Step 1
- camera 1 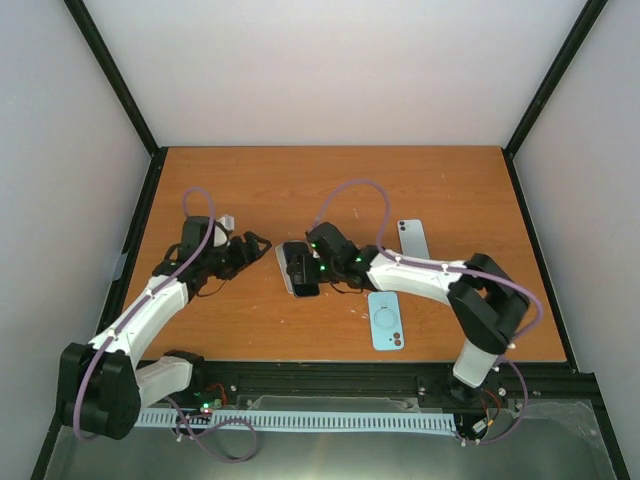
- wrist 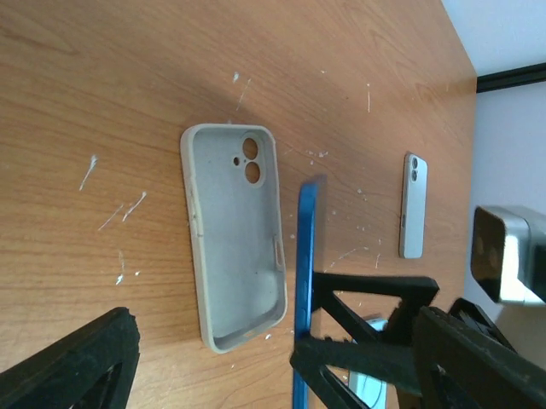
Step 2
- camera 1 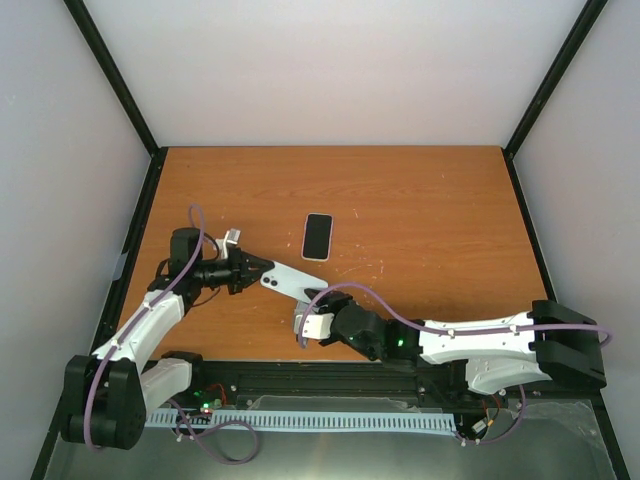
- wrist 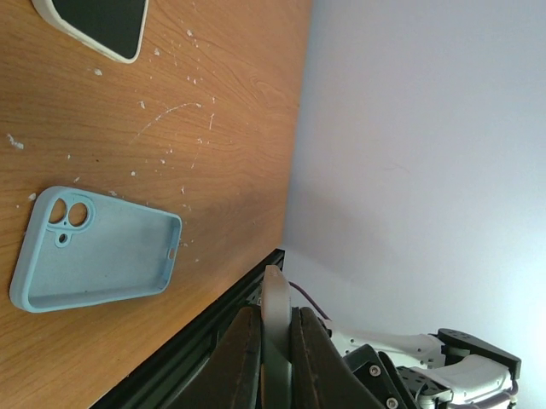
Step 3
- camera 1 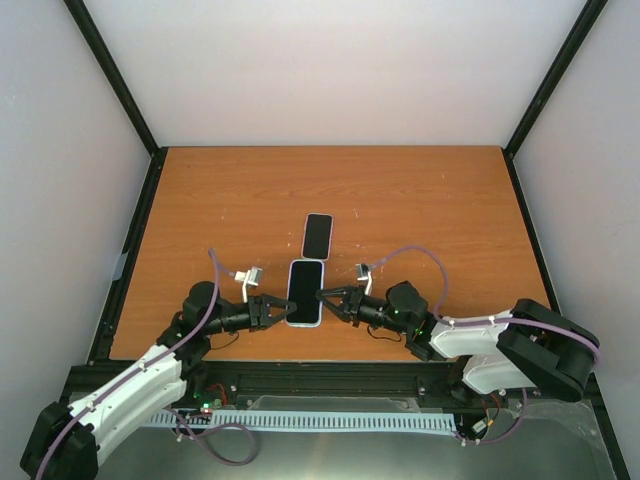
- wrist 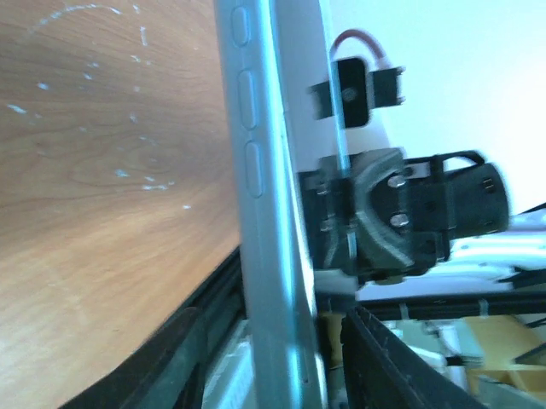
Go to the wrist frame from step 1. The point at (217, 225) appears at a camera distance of 0.229 meters.
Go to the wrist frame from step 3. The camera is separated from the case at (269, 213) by 0.091 meters.
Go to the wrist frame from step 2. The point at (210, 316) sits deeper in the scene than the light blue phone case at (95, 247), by 0.231 meters.
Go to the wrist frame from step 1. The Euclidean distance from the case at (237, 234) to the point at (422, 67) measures 0.441 meters.
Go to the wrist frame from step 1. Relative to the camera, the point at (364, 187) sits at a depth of 0.380 meters.
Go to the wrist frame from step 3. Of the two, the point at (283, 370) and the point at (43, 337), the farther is the point at (43, 337).
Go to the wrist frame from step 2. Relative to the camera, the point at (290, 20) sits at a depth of 0.608 meters.
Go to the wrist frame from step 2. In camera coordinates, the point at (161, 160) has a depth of 0.303 meters.
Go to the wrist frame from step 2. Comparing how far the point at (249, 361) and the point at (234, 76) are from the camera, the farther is the point at (234, 76).
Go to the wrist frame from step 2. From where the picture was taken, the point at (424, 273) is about 0.772 meters away.
